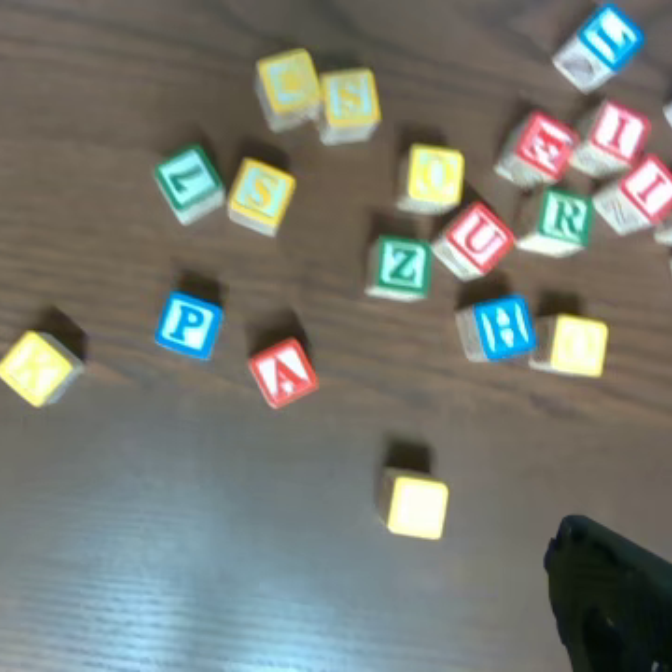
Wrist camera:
Operator: Which side of the block at [38, 366] is its far side from the gripper, left or right, as the camera sees it?
Robot: left
Operator: To swap the places of the yellow cube at [415, 491] and the block at [38, 366], which way in the image must the block at [38, 366] move, left or right?
Robot: right
